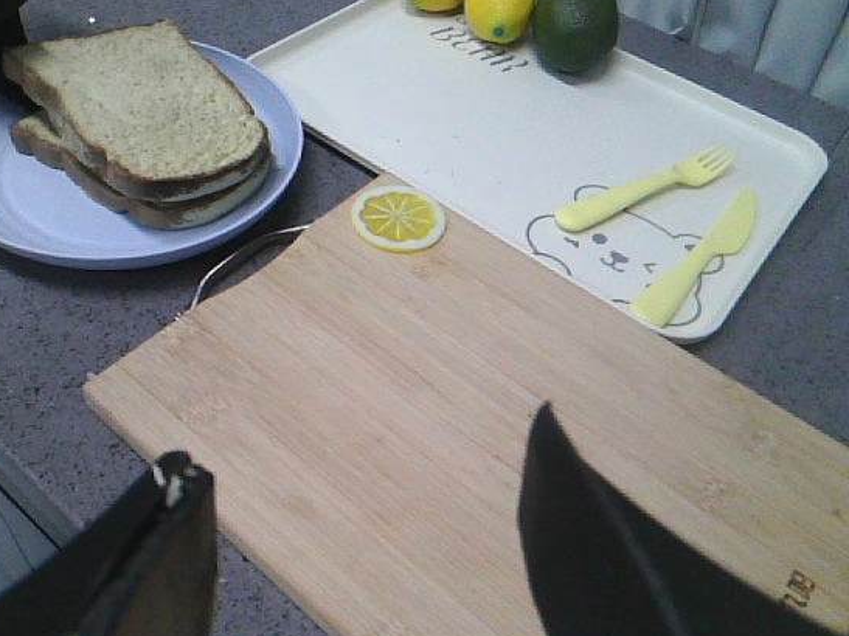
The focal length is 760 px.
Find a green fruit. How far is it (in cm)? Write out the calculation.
Location: (575, 19)
Endpoints: (531, 21), (618, 21)
Size in the image = 618 - 531 = 87 px
Actual size ~ 6.5 cm
Depth = focal length * actual size / size in the image = 760 * 6.5 / 87 = 56.8 cm
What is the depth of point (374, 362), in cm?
39.7
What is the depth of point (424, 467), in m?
0.359
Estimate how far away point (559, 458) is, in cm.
10.4
